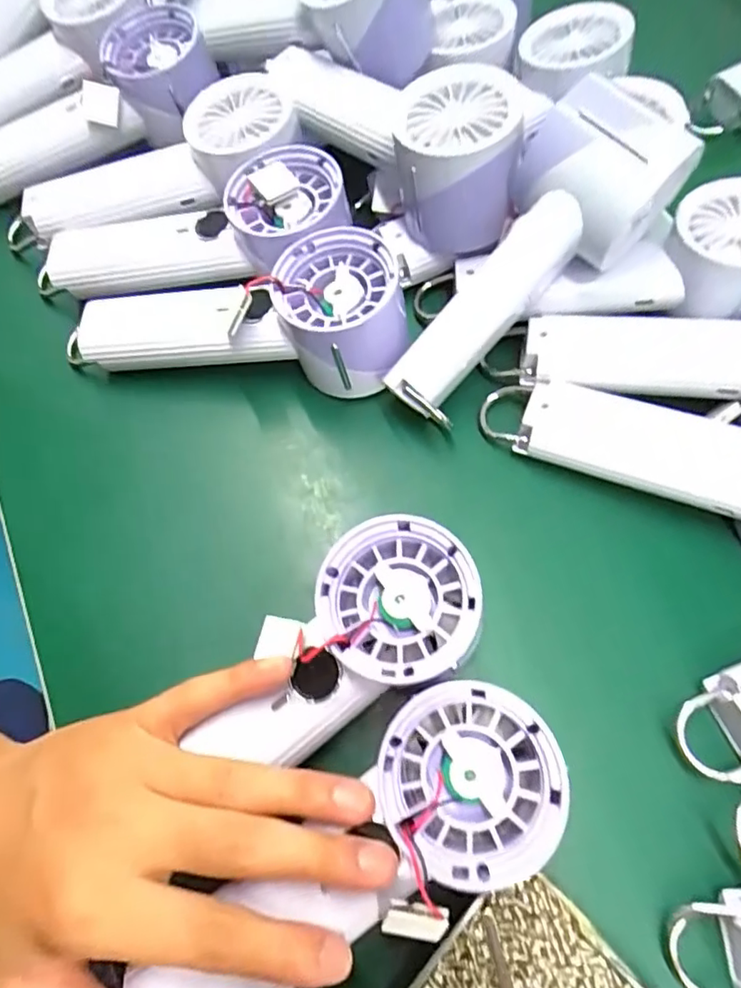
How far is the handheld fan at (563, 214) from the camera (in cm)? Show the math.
Endpoints: (645, 109), (427, 418)
Physical size ≈ 18.7 cm
Apparent size = sqrt((645 - 427)^2 + (418 - 109)^2) = 378 px
Focal length ≈ 560 px
Depth = focal length * physical size / apparent size = 560 * 18.7 / 378 = 27.7 cm
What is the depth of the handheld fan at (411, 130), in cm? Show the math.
Endpoints: (277, 82), (518, 84)
Physical size ≈ 13.1 cm
Apparent size = sqrt((518 - 277)^2 + (84 - 82)^2) = 241 px
Depth = focal length * physical size / apparent size = 560 * 13.1 / 241 = 30.4 cm
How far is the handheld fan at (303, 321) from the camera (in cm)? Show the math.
Endpoints: (84, 306), (409, 345)
Physical size ≈ 18.0 cm
Apparent size = sqrt((409 - 84)^2 + (345 - 306)^2) = 327 px
Depth = focal length * physical size / apparent size = 560 * 18.0 / 327 = 30.8 cm
